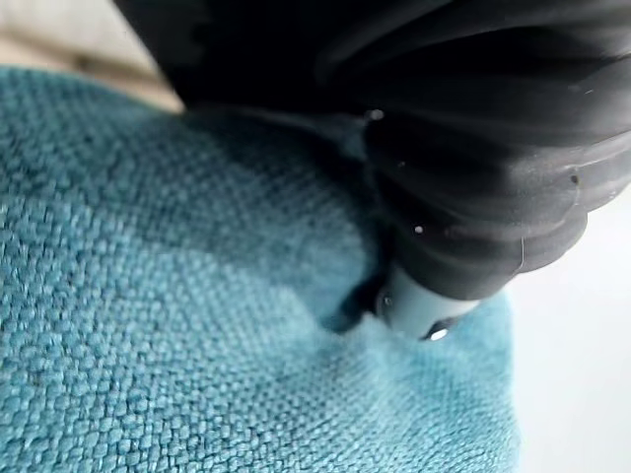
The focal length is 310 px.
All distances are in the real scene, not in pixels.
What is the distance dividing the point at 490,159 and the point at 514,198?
0.010m

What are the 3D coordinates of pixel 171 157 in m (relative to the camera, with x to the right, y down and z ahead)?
(-0.038, -0.025, 0.078)

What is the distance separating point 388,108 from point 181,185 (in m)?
0.053

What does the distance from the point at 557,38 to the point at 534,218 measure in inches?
1.36

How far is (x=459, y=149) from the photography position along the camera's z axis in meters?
0.066

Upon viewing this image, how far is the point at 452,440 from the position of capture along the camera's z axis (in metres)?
0.098

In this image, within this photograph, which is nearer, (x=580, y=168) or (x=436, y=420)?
(x=580, y=168)

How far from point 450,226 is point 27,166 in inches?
3.68

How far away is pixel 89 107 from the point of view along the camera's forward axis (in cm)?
7.7

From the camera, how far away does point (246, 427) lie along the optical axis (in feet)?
0.234

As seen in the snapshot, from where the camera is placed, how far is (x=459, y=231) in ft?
0.239

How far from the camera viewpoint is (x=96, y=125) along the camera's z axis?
0.074 metres

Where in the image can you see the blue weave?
(148, 324)

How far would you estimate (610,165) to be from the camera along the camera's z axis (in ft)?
0.220

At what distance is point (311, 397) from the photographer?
0.261 ft

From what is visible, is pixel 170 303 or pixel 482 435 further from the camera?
pixel 482 435

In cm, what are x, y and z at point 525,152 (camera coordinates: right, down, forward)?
(3.9, -2.0, 6.0)
